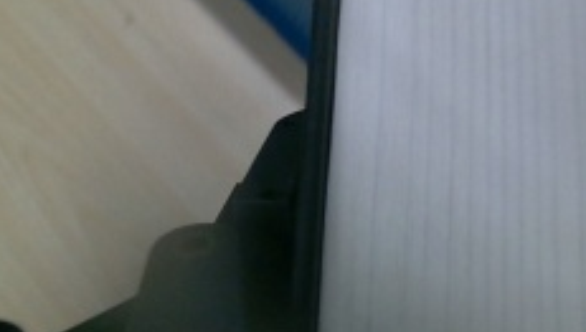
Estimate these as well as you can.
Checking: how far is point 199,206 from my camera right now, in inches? 11.0 inches
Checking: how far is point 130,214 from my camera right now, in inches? 11.2 inches
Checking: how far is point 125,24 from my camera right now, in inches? 11.8 inches
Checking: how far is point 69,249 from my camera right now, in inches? 11.2 inches
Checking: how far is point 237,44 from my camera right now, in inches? 11.4 inches
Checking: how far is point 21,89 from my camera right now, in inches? 11.9 inches
